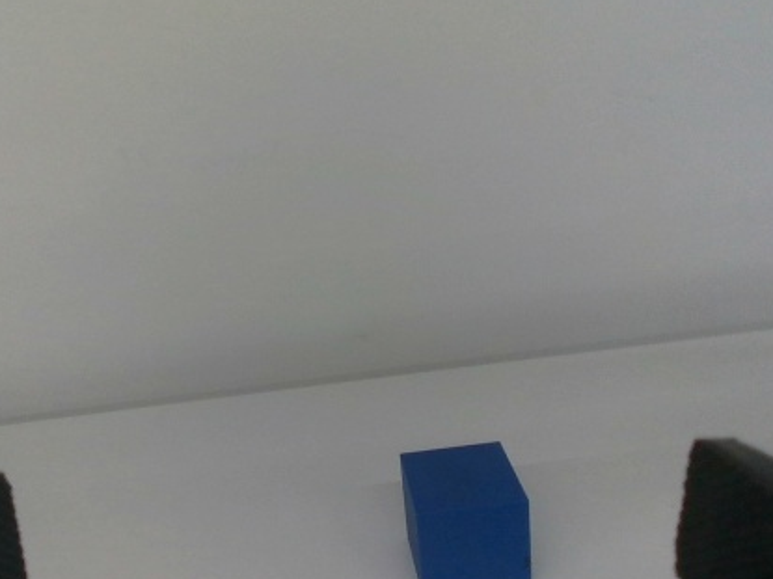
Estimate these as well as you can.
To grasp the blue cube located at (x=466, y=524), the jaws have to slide right.
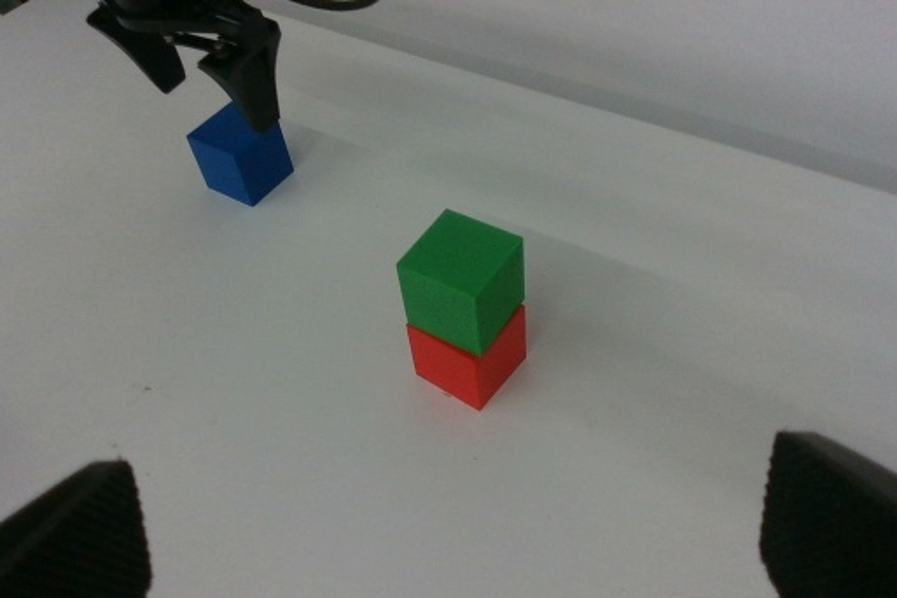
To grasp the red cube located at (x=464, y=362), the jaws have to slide right.
